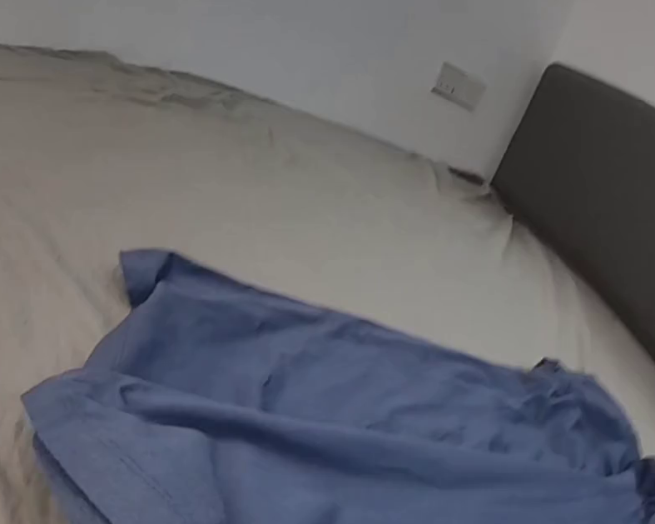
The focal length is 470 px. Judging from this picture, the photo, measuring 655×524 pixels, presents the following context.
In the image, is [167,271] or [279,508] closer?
[279,508]

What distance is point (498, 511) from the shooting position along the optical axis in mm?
303

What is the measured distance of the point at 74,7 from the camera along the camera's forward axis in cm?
100.4

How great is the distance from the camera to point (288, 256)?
500mm

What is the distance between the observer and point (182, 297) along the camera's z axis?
328 millimetres

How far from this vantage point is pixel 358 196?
0.803 meters

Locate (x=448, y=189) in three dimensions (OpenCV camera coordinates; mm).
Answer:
(315, -191, 1230)

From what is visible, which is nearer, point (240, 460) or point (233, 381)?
point (240, 460)

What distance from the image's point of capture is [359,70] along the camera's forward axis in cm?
134.6

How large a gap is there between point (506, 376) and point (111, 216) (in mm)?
428

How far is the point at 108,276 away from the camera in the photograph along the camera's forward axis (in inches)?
13.37

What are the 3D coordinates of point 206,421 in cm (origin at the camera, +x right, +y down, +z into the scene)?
(-6.3, 8.5, 23.7)

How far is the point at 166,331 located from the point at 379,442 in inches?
6.20

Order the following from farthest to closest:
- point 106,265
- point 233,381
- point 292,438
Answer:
point 106,265
point 233,381
point 292,438

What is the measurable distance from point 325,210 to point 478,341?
10.66 inches

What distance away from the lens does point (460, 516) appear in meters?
0.283

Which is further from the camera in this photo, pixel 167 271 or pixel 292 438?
pixel 167 271

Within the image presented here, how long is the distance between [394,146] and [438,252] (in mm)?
791

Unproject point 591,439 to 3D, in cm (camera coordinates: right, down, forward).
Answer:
(30.1, 16.7, 45.8)

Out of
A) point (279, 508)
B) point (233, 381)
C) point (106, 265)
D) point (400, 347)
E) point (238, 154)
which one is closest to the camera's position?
point (279, 508)

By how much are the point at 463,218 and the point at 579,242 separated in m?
0.465

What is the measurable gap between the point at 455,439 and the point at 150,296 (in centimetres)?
25.9

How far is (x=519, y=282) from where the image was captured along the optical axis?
2.760 feet
